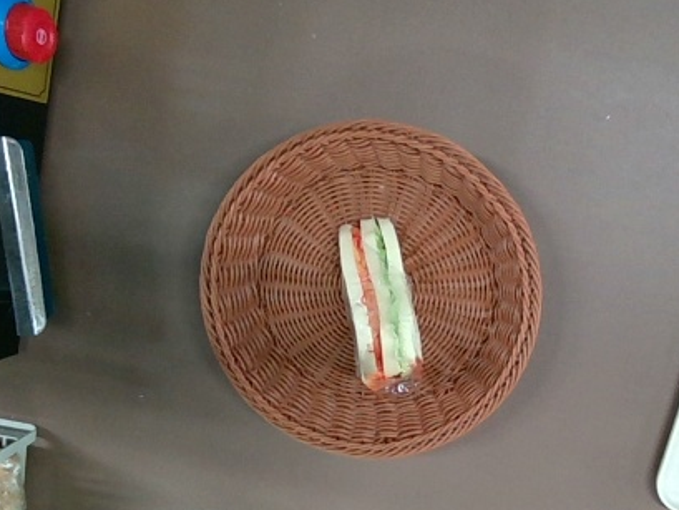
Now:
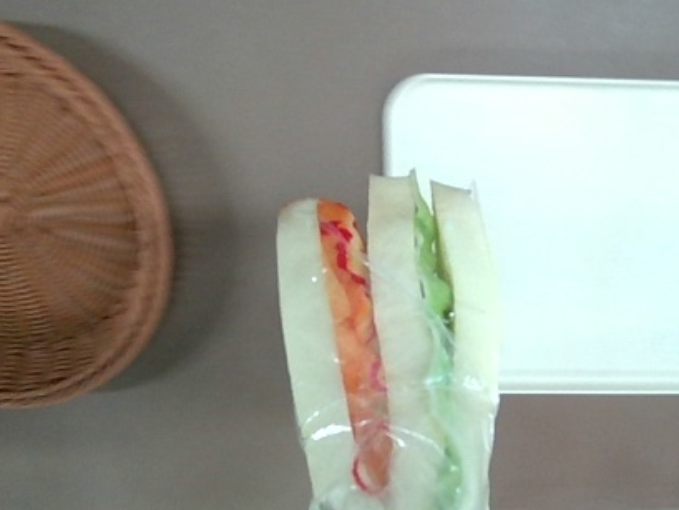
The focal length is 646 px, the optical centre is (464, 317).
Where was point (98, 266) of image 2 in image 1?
[446, 349]
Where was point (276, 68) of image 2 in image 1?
[641, 224]
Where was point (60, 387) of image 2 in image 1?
[395, 446]
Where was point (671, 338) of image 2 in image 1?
out of view
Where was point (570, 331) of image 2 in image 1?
out of view
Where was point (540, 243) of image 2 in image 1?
out of view
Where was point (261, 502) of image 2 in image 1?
out of view
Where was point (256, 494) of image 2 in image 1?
out of view
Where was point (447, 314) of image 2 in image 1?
out of view
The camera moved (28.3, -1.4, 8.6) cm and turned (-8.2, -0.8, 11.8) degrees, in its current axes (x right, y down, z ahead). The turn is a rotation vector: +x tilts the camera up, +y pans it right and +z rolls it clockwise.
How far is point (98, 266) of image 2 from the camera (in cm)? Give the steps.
Match in image 1: (446, 349)
Lens distortion: small
Corrected for the turn = (446, 349) rotated by (8.2, 0.8, -11.8) degrees = (452, 259)
Disparity in x = 452 − 98 = 354 px
Pixels from centre = 452 − 464 = -12 px
Depth = (focal length × move right − pixels from centre × move ahead) / disparity = (646 × 28.3 − (-12) × 8.6) / 354 = (18281.8 − (-103.2)) / 354 = 18385 / 354 = 51.9 cm
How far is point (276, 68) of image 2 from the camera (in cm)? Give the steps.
Match in image 1: (641, 224)
Lens distortion: small
Corrected for the turn = (641, 224) rotated by (8.2, 0.8, -11.8) degrees = (624, 90)
Disparity in x = 624 − 276 = 348 px
Pixels from centre = 624 − 464 = 160 px
Depth = (focal length × move right − pixels from centre × move ahead) / disparity = (646 × 28.3 − 160 × 8.6) / 348 = (18281.8 − 1376) / 348 = 16905.8 / 348 = 48.6 cm
